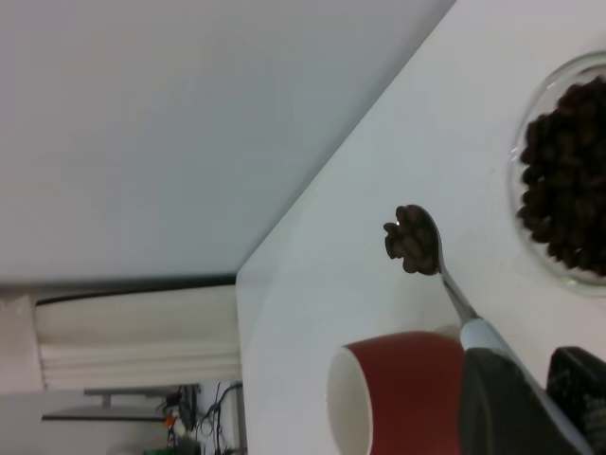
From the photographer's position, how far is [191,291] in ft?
3.387

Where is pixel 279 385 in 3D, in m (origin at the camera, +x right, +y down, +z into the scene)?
(-0.025, 0.213, 0.806)

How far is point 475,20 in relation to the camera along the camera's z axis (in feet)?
1.273

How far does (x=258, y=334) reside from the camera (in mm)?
903

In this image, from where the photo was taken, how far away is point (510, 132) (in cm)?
35.5

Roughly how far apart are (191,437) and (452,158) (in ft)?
6.075

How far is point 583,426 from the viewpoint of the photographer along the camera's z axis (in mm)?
112

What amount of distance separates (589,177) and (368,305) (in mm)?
338

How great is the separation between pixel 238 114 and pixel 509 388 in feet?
1.561

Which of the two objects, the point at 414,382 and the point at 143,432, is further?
the point at 143,432

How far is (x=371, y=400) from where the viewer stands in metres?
0.349

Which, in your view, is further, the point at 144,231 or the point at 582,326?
the point at 144,231

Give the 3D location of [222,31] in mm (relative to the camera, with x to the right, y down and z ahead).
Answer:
(-57, -153, 440)

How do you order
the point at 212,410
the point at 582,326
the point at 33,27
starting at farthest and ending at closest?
the point at 212,410, the point at 33,27, the point at 582,326

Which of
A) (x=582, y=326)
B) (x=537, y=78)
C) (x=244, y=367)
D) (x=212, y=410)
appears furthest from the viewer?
(x=212, y=410)

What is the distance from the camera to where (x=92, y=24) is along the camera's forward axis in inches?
16.44

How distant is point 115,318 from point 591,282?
0.872 m

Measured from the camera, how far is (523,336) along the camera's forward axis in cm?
34.7

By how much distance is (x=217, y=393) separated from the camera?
1602 millimetres

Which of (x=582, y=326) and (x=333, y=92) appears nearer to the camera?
(x=582, y=326)

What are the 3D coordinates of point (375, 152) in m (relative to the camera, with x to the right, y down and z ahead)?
(0.071, -0.074, 0.525)

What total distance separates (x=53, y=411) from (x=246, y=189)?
6.155 ft

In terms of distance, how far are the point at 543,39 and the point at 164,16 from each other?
25.6 cm
